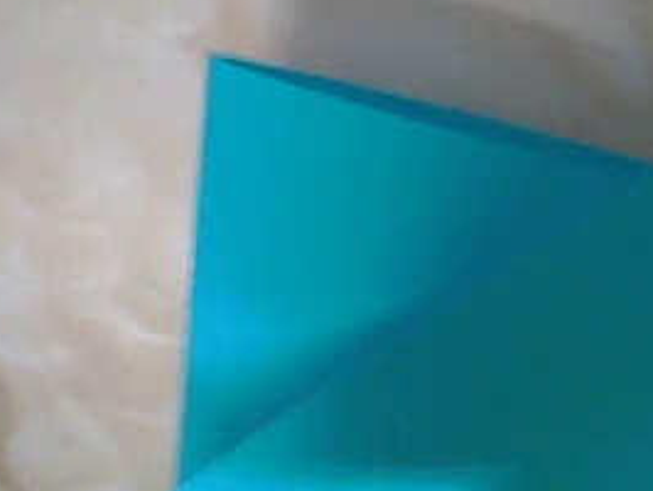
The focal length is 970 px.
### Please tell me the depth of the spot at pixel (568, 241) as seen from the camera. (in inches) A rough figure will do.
3 in

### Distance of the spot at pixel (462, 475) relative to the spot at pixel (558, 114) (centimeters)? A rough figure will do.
4 cm

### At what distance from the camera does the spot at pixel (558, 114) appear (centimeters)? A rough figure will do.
10 cm

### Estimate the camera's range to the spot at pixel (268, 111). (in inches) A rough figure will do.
4 in

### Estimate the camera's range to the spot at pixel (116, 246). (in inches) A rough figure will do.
6 in

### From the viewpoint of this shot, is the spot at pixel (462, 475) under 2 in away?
No

